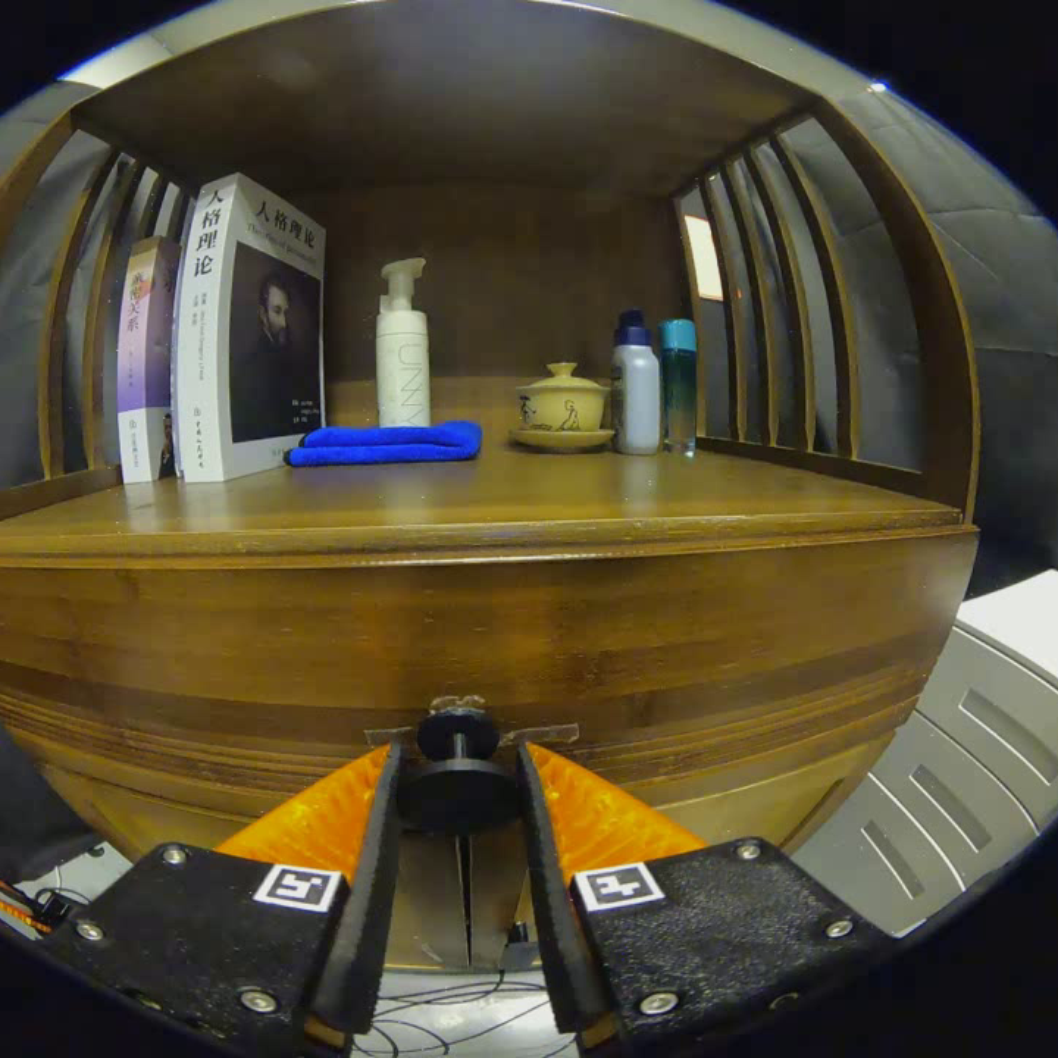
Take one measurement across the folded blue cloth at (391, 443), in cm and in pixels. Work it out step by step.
Physical size ≈ 13.6 cm
Opposite edges: (292, 448), (480, 440)
Apparent size = √((480 - 292)² + (448 - 440)²) = 188 px
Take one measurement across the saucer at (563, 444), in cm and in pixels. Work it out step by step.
Physical size ≈ 7.8 cm
Opposite edges: (510, 437), (607, 441)
Apparent size = √((607 - 510)² + (441 - 437)²) = 97 px
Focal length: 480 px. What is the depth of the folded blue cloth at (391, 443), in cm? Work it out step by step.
Depth = focal length · physical size / apparent size = 480 · 13.6 / 188 = 34.7 cm
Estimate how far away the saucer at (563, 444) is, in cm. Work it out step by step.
Depth = focal length · physical size / apparent size = 480 · 7.8 / 97 = 38.6 cm
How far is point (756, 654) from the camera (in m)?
0.15
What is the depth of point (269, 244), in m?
0.27
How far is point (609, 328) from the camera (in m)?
0.45
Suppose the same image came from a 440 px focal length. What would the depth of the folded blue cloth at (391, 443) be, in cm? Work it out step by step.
Depth = focal length · physical size / apparent size = 440 · 13.6 / 188 = 31.8 cm
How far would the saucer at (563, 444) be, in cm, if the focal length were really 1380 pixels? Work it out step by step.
Depth = focal length · physical size / apparent size = 1380 · 7.8 / 97 = 111.0 cm
